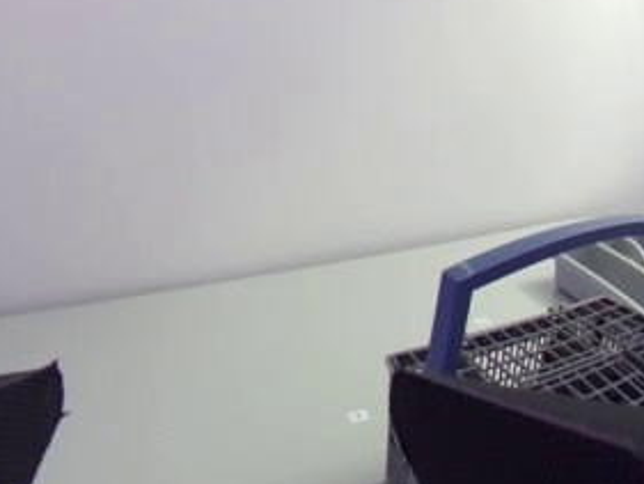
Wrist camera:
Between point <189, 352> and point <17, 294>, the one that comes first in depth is point <189, 352>.
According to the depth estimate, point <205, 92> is 27 inches from the camera.
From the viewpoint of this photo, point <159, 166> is 28 inches away.
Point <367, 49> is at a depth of 30 inches.
